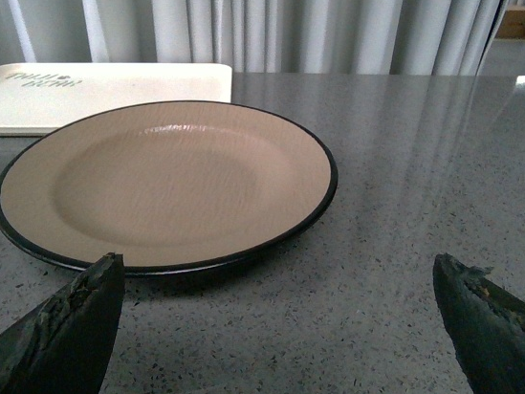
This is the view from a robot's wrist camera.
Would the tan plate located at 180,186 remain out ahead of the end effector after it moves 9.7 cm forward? yes
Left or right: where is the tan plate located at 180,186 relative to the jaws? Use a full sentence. To reach the tan plate located at 180,186, the hand has to go left.
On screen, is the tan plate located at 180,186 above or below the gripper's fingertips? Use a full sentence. The tan plate located at 180,186 appears above the gripper's fingertips in the image.
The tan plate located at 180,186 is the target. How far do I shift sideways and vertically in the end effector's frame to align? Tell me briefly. The gripper should go 5.4 cm left and 8.3 cm down.
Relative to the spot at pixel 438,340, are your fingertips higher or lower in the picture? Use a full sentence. The fingertips are higher in the picture.
